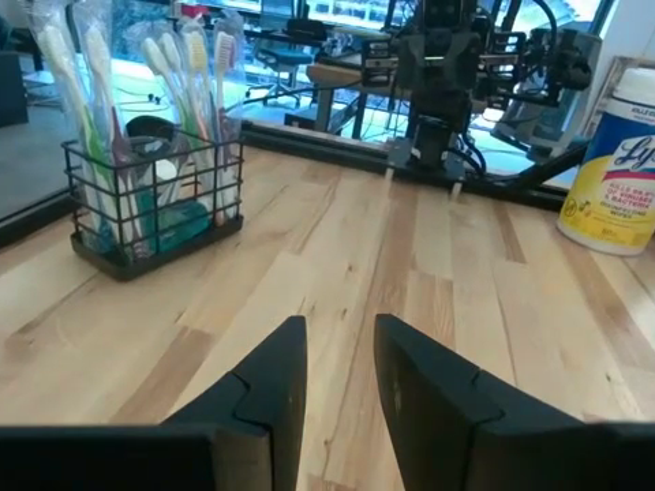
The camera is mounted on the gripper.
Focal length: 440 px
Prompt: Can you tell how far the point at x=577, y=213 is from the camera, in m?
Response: 0.590 m

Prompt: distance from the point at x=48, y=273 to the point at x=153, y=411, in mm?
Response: 182 mm

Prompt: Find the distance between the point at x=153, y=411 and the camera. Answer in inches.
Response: 10.3 in

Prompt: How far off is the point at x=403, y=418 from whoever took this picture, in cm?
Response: 8.6 cm

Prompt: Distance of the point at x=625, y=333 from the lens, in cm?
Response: 42.1 cm

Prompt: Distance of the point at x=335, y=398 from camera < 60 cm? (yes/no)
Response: yes

